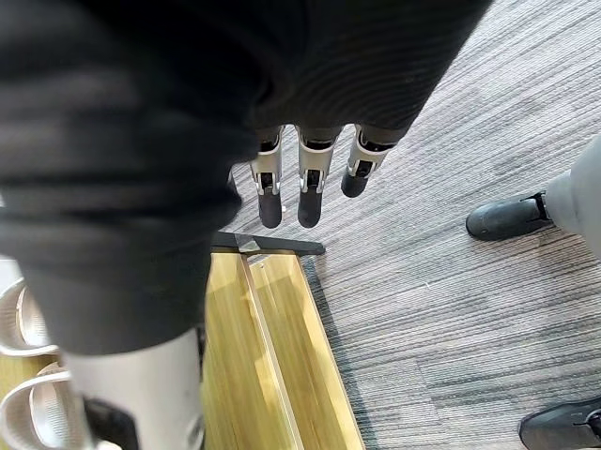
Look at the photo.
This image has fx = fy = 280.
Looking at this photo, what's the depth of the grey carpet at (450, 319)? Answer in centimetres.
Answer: 54.2 cm.
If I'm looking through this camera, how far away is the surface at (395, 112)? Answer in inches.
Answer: 3.3 in.
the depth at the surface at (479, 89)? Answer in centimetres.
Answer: 52.5 cm.
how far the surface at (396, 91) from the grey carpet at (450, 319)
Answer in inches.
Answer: 22.7 in.
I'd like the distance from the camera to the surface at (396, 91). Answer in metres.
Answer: 0.074 m.
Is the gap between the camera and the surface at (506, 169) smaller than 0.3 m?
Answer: Nope.
